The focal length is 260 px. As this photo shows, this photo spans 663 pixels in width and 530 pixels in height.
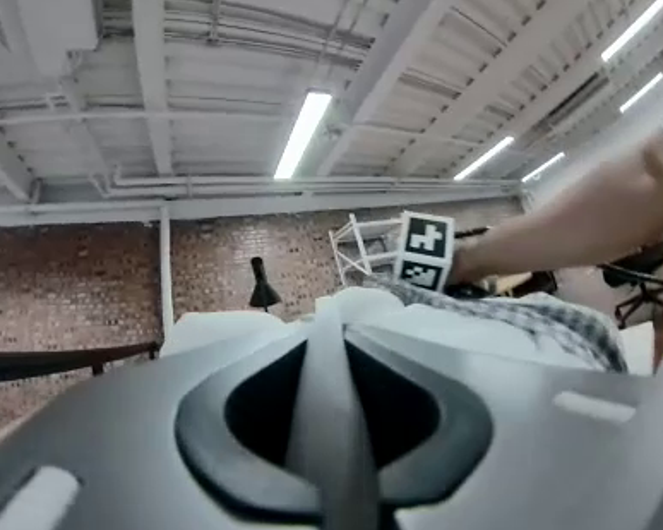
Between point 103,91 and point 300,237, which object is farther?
point 300,237

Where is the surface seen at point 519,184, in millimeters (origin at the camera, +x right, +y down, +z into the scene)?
(4148, -1534, 4818)

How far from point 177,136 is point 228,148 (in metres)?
0.607

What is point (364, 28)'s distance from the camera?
1564mm

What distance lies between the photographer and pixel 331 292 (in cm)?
339.8

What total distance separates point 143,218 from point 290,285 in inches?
76.30

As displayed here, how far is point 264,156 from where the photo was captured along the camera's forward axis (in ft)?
9.778

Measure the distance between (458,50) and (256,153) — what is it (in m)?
2.616

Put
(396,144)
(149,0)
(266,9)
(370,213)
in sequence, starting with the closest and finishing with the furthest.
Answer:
(149,0) → (266,9) → (396,144) → (370,213)

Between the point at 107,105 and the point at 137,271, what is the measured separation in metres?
1.760

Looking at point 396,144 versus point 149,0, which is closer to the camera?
point 149,0

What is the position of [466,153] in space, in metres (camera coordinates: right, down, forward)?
(2.565, -1.950, 4.230)

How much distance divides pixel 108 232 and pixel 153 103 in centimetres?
177.0

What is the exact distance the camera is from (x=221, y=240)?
9.754 ft

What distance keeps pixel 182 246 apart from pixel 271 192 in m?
1.353

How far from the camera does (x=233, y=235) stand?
3.050 meters

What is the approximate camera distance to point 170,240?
271.0 centimetres

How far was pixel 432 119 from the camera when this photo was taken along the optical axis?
3083mm

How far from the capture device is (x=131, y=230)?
2538 mm

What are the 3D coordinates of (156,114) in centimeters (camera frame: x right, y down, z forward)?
(-137.3, -110.5, 152.4)

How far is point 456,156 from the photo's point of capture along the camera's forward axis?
4289 mm

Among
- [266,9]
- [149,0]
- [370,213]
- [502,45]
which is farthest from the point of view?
[370,213]

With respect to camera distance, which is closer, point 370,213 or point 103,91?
point 103,91
